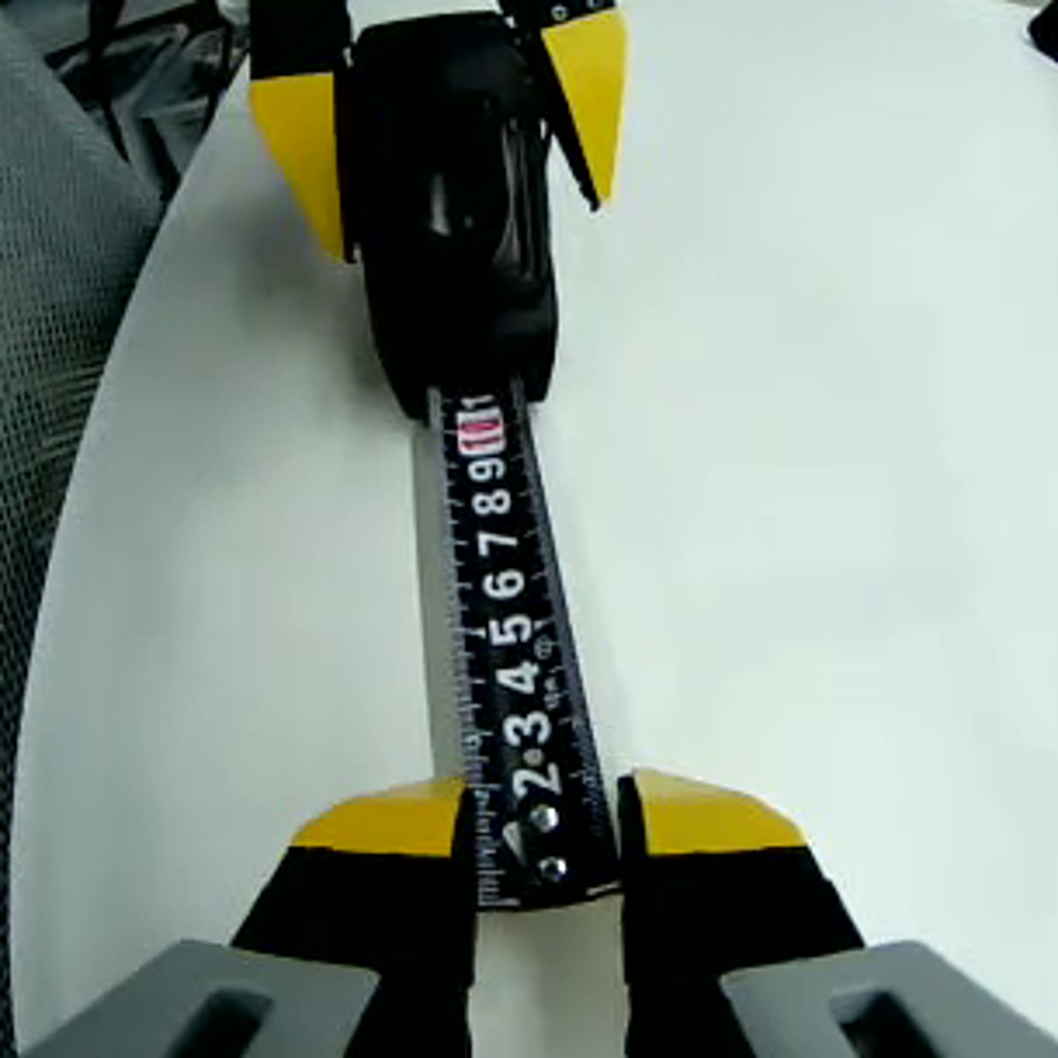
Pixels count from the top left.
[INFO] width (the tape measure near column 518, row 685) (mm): 22
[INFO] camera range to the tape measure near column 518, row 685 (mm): 127
